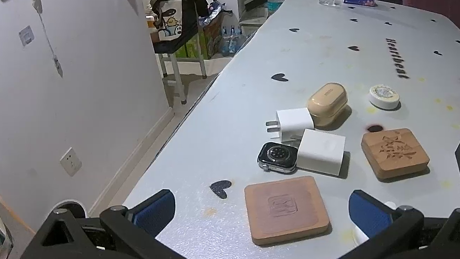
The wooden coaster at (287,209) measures 0.073 m across.
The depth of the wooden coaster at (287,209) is 0.240 m.
